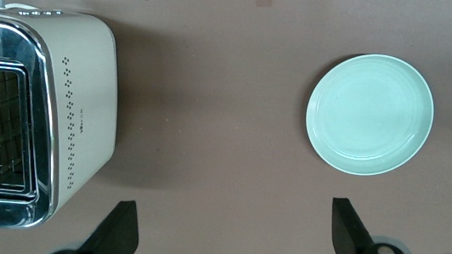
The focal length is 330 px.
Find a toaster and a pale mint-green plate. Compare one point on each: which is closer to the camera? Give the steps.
Toaster: pixel (49, 66), depth ≈ 34.6 cm
Pale mint-green plate: pixel (370, 108), depth ≈ 52.8 cm
Compare the depths: 34.6 < 52.8
Closer to the camera: toaster
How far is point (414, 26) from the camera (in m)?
0.505
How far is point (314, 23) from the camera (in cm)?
50.5
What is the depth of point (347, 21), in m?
0.505
